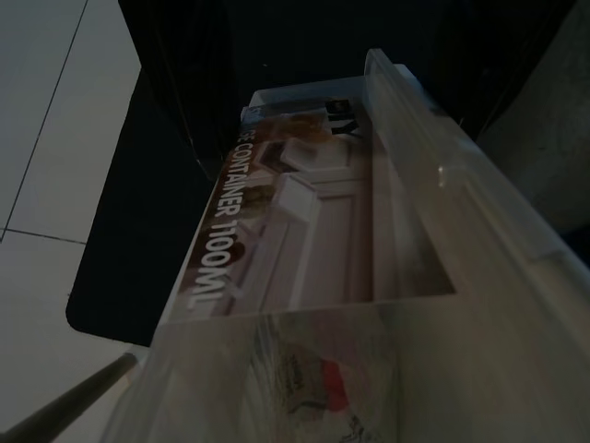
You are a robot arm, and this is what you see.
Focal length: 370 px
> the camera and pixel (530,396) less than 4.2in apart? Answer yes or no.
Yes
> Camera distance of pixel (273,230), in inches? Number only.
3.1
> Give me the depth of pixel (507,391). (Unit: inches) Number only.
2.6
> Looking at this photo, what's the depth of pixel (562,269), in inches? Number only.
2.6
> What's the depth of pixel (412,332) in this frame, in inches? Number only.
2.9
